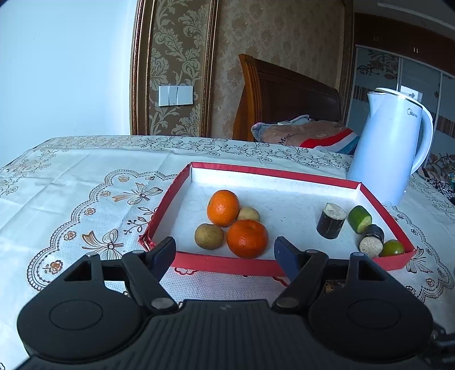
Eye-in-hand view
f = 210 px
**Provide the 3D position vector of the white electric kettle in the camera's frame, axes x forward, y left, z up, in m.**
(0.333, -0.321, 0.061)

